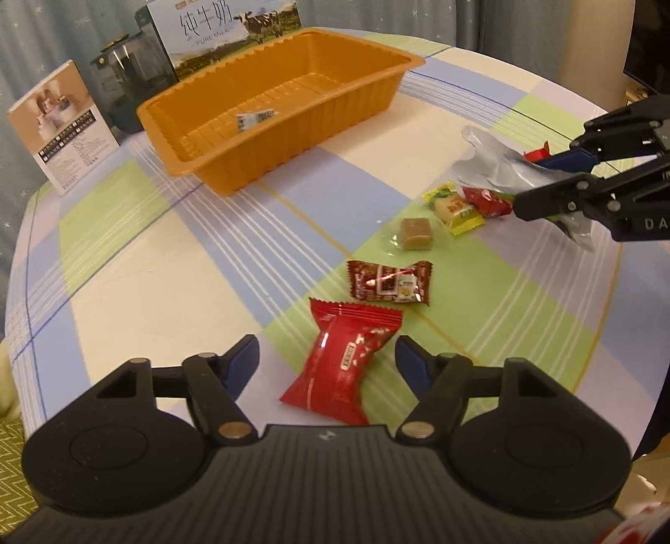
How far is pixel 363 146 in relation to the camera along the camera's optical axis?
0.29m

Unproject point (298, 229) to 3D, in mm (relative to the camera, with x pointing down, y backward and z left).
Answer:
(-27, -238, 22)

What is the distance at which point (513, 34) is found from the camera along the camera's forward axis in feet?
2.75

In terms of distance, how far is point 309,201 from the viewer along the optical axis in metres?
0.25

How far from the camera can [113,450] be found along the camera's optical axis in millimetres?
44

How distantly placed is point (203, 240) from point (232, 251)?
34 mm

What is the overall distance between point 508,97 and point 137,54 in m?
0.56

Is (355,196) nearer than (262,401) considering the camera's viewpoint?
No

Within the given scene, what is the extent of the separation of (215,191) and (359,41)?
0.26m

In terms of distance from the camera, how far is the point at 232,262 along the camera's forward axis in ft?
0.76

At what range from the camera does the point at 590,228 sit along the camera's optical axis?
0.14 metres

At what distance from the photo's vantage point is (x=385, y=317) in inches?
6.15

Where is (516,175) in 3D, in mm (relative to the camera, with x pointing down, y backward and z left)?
(-54, -158, -115)

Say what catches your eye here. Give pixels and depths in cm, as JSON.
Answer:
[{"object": "brown caramel", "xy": [415, 234], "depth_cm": 20.3}, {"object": "large red snack packet", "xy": [348, 364], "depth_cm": 14.4}, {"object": "dark red candy", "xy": [390, 280], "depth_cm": 18.2}, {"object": "yellow-green candy", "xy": [454, 207], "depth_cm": 21.0}, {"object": "orange tray", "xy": [302, 138], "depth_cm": 27.0}]

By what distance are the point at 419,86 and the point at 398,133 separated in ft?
0.41

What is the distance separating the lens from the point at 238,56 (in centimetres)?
33.2

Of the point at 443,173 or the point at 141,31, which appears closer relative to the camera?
the point at 443,173

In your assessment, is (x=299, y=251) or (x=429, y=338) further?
(x=299, y=251)
